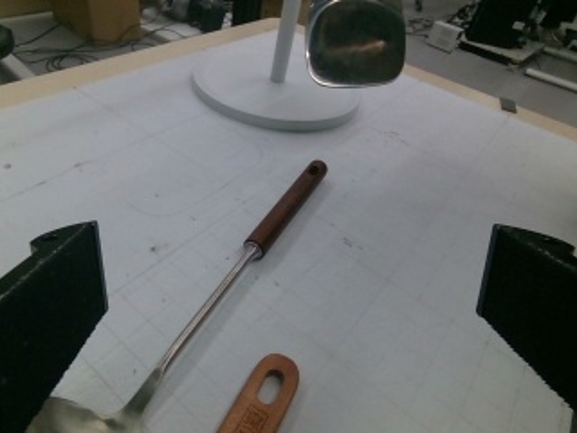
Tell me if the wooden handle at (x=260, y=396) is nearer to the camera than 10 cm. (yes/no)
no
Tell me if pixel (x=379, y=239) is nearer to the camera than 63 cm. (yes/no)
yes
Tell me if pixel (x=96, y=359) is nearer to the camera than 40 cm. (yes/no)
yes
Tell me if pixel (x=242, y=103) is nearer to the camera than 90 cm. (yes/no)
yes
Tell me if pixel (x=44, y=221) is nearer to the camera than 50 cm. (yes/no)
yes
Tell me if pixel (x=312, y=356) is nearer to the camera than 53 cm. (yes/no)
yes
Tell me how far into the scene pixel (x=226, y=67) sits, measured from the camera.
Approximately 48.8 cm.
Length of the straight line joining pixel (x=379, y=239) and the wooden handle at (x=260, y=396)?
Roughly 16.1 cm.
